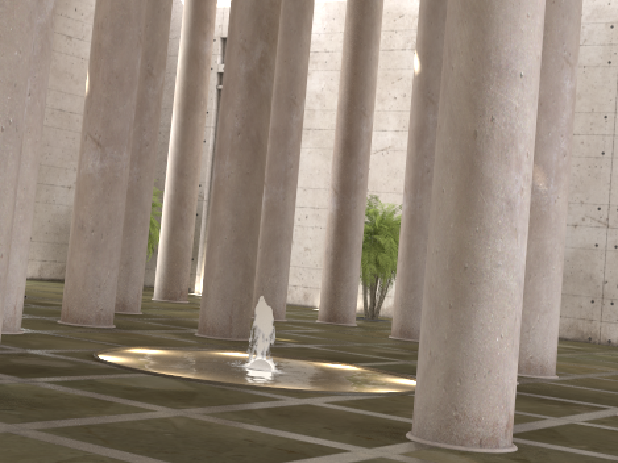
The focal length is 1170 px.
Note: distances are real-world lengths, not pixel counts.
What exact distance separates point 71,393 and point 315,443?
8.20 ft

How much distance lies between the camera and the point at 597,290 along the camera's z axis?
2677 cm

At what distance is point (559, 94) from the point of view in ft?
54.2

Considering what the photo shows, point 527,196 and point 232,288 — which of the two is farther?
point 232,288

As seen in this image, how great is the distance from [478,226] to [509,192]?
368 millimetres

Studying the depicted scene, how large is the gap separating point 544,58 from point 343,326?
8.99m

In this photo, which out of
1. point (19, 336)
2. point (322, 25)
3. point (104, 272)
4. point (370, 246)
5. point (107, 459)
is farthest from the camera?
point (322, 25)

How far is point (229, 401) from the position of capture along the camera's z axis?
10.7m

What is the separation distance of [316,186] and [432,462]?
22781 millimetres

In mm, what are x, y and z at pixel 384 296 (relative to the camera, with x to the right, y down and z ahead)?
(1768, 1528, 27871)

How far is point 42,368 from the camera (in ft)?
38.5

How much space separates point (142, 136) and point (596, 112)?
11.2m

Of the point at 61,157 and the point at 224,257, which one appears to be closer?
the point at 224,257

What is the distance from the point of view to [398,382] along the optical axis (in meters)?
13.9

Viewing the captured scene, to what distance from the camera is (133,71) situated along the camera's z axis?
1786 centimetres

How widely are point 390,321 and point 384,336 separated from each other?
570 centimetres

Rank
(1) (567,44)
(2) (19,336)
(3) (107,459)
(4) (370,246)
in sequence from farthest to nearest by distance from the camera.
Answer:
(4) (370,246) > (1) (567,44) > (2) (19,336) > (3) (107,459)

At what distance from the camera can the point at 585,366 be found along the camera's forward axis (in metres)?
19.5

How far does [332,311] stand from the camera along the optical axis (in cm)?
2453

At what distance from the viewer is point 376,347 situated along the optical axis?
19.0 meters

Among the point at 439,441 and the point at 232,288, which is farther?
the point at 232,288

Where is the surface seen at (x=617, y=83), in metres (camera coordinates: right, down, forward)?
(7.05, -3.40, 26.80)

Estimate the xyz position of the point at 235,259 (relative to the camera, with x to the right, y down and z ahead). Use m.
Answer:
(-1.12, 0.42, 17.71)
